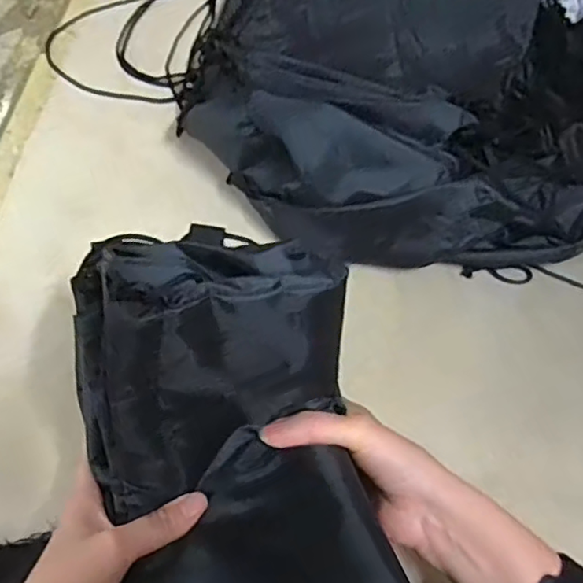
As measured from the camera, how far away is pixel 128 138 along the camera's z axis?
618 mm

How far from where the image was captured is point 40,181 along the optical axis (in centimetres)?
57.0

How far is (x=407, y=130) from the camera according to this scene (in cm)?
53.2

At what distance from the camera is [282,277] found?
0.300 meters

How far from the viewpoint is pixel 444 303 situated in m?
0.544

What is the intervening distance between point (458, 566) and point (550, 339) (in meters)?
0.252

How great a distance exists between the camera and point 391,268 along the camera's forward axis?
556mm

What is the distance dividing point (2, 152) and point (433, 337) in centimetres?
44.0

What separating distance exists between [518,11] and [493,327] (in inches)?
15.72

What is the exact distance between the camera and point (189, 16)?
733 mm

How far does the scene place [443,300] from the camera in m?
0.545

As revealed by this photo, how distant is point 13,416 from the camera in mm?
438

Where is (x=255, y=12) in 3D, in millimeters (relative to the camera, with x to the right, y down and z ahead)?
(-46, -305, 715)

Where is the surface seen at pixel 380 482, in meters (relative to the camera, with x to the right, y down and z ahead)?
(0.051, 0.116, 0.368)

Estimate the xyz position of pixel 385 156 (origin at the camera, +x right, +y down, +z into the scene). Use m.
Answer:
(0.071, -0.106, 0.522)
